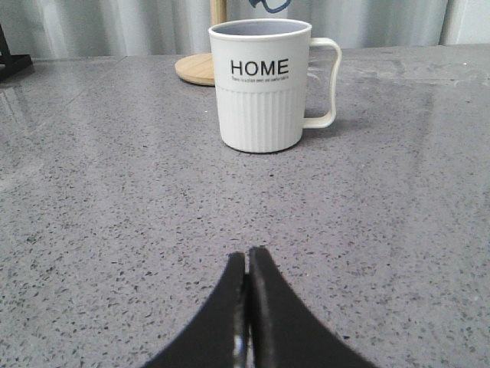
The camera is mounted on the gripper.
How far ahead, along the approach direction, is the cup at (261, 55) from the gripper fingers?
7.8 inches

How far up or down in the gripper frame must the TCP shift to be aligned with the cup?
up by 2.2 inches

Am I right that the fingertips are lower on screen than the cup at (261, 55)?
yes

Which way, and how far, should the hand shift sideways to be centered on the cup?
right by 0.4 inches

